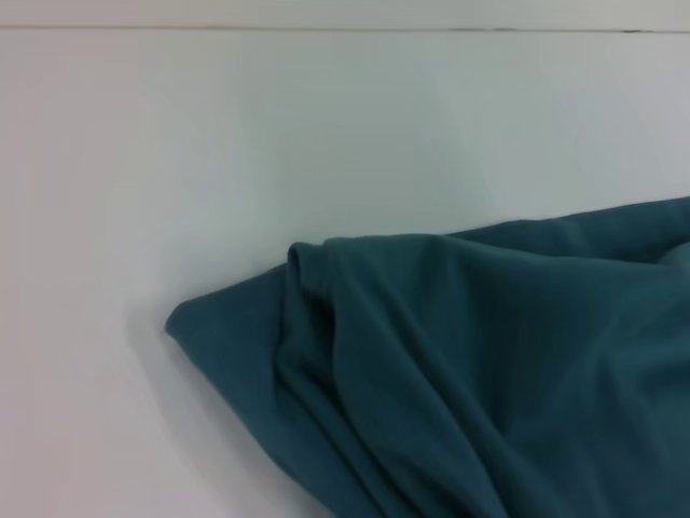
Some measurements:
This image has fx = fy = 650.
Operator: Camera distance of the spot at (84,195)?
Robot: 24.7 centimeters
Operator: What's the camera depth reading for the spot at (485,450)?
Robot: 22.5 centimeters
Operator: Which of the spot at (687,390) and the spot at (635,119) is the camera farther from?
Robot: The spot at (635,119)
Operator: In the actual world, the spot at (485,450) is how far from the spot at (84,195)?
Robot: 17.1 centimeters
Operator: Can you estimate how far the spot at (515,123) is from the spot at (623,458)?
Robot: 17.8 centimeters
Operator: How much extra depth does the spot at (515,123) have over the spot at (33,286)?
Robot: 12.4 centimeters
